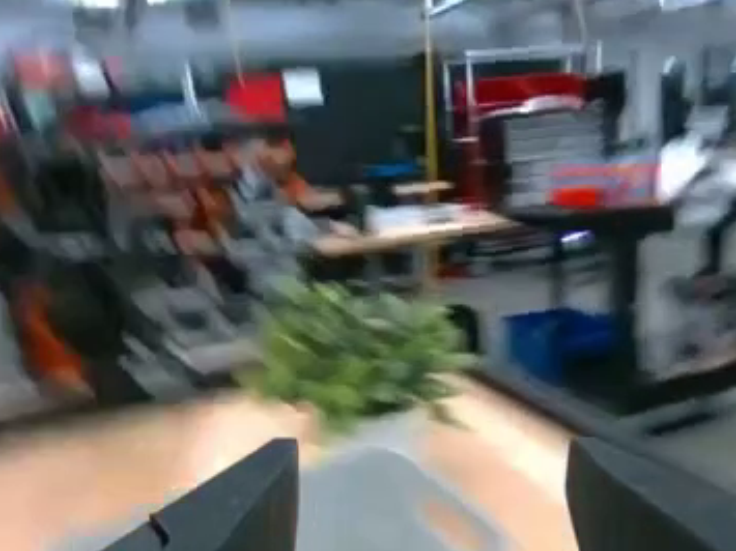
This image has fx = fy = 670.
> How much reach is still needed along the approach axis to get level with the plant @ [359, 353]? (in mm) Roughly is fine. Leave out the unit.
322
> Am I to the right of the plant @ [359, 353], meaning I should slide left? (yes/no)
yes
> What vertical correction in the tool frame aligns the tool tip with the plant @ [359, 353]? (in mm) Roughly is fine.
down: 104
